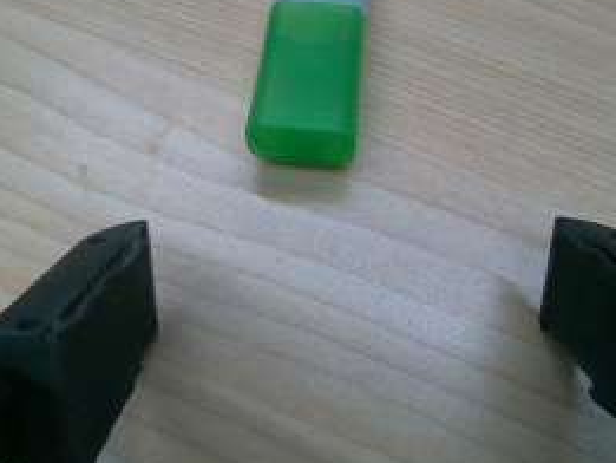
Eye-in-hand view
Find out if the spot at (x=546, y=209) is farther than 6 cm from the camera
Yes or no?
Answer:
Yes
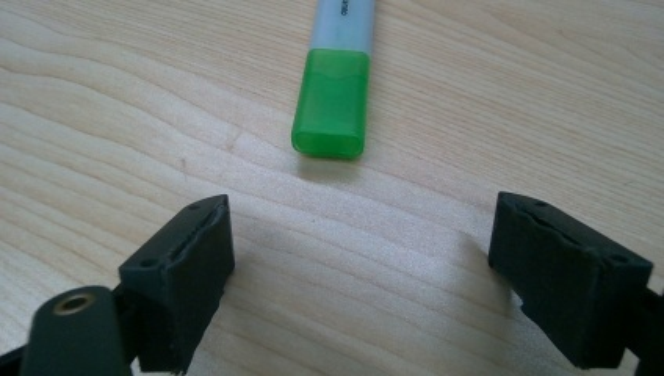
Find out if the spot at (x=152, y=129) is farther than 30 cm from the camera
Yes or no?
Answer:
No
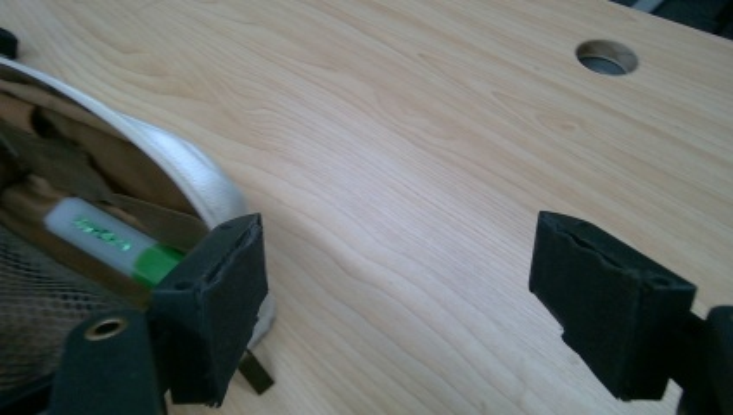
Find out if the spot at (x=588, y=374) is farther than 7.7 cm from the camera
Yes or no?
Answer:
Yes
